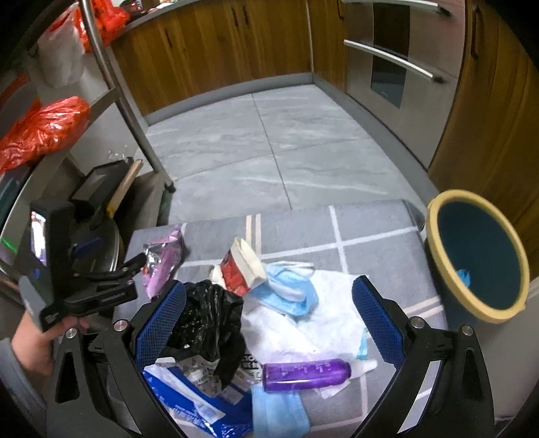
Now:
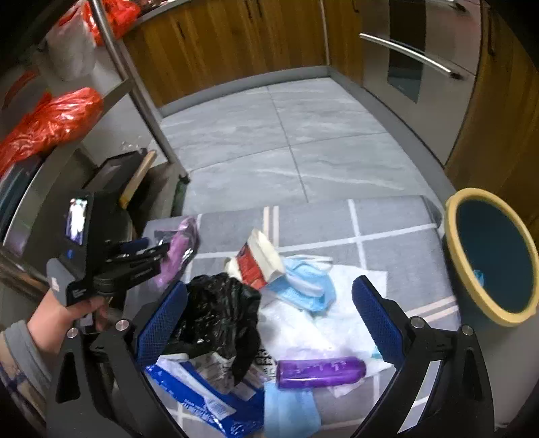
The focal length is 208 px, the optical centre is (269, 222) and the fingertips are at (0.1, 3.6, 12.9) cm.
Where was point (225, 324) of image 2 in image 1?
[209, 329]
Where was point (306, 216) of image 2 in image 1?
[288, 223]
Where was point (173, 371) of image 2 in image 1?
[163, 377]
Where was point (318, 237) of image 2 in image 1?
[299, 243]
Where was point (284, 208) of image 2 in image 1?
[266, 215]
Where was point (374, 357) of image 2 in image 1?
[359, 358]
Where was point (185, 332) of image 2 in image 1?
[172, 338]
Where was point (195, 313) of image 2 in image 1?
[182, 320]
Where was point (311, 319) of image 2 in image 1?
[294, 324]
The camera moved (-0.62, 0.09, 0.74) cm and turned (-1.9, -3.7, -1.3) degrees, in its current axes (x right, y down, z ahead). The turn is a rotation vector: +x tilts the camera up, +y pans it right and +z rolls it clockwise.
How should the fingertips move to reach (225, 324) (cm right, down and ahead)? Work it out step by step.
Same point in image 1: (209, 329)
Lens distortion: too large to triangulate
Depth ≈ 13.0 cm
Right of the camera ≈ -3.1 cm
Down from the camera ≈ 7.1 cm
From the fingertips = (right, down, depth) - fingertips = (-3.1, 7.1, 13.0) - (0.1, 3.6, 12.9) = (-3.2, 3.5, 0.1) cm
Between the fingers? no
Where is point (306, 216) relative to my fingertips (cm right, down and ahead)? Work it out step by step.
Same point in image 1: (288, 223)
Lens distortion: small
With the camera's turn undone = (288, 223) rotated by (1.9, 3.7, 1.3) degrees = (302, 217)
Parallax in x = 302 - 306 = -4 px, too small to triangulate
Depth ≈ 30.3 cm
Right of the camera = (x - centre x) * depth / focal length = (306 - 269) * 30.3 / 208 = 5.4 cm
Down from the camera = (y - centre y) * depth / focal length = (216 - 222) * 30.3 / 208 = -0.9 cm
From the fingertips = (right, down, depth) - fingertips = (5.4, -0.9, 30.3) - (0.1, 3.6, 12.9) = (5.3, -4.5, 17.4) cm
Between the fingers? no
